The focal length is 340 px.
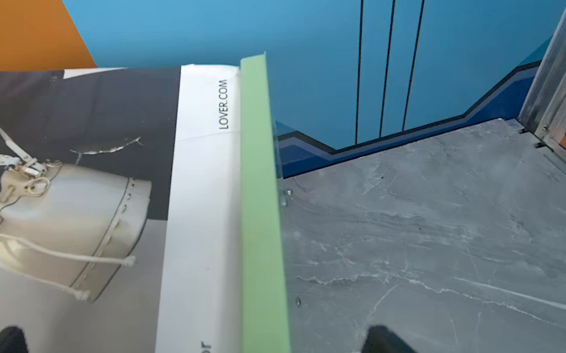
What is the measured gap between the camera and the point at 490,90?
595 millimetres

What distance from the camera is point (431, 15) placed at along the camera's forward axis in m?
0.470

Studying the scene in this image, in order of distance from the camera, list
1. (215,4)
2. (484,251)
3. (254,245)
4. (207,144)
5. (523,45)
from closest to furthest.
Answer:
(254,245) → (207,144) → (215,4) → (484,251) → (523,45)

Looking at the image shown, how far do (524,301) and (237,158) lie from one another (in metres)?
0.436

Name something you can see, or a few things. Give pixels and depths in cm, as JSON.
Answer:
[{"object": "green side panel", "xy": [264, 275], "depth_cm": 10.5}]

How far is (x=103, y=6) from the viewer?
328 mm

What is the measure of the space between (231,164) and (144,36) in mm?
304

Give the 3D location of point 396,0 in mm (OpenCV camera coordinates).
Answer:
(127, -196, 439)

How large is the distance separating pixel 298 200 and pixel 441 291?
7.90 inches

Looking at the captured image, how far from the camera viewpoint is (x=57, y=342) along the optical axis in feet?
0.307

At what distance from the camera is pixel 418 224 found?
0.525 meters

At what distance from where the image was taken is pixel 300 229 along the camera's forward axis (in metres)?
0.531

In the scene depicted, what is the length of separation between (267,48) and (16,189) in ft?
1.187

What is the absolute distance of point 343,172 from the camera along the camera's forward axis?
58.6 cm

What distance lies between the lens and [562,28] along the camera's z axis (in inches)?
21.07

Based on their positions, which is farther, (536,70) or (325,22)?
(536,70)

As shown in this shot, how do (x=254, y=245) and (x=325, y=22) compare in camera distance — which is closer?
(x=254, y=245)

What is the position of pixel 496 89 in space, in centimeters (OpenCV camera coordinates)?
(30.0, -12.4, 59.6)
